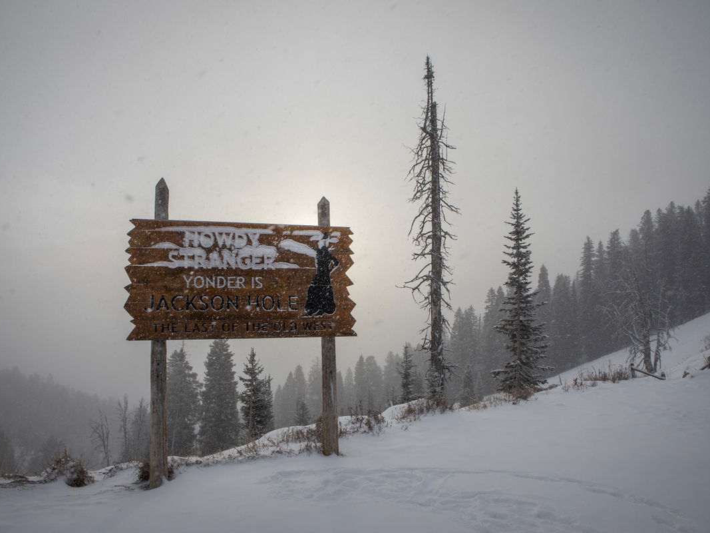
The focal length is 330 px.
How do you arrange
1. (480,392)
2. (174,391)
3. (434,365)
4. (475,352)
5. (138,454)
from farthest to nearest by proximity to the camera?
(475,352) > (480,392) > (174,391) > (138,454) > (434,365)

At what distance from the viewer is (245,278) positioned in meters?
6.09

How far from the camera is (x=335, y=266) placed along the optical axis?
6.55 m

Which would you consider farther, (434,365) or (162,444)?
(434,365)

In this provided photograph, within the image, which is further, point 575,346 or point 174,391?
point 575,346

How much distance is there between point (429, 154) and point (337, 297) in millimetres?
9826

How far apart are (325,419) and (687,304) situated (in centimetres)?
6823

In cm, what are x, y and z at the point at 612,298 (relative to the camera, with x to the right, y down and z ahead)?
(3940, 496, 5093)

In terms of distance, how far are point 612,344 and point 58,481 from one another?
2518 inches

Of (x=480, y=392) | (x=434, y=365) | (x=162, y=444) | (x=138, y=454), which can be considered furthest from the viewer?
(x=480, y=392)

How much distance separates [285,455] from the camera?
639 centimetres

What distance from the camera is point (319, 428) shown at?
7.17 meters

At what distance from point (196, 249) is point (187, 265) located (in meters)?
0.32

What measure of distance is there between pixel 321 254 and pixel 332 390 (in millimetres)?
2623

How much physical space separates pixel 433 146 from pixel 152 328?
39.9 feet

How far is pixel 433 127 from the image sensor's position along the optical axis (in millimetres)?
13970

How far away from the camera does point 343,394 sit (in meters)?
78.4

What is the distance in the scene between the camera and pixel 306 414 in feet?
103

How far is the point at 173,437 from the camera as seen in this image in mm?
28542

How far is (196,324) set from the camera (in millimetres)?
5752

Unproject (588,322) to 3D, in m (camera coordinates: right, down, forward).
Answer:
(36.68, 8.77, 52.32)

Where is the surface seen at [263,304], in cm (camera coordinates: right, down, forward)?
(-168, 70, 606)

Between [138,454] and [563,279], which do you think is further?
[563,279]
